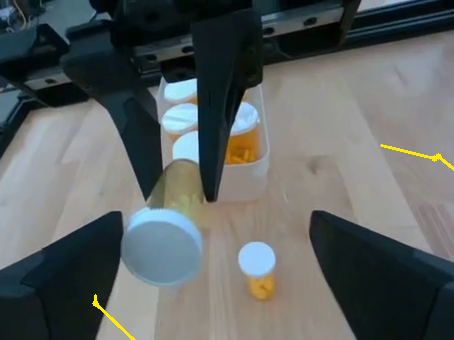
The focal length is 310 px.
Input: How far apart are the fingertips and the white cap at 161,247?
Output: about 25mm
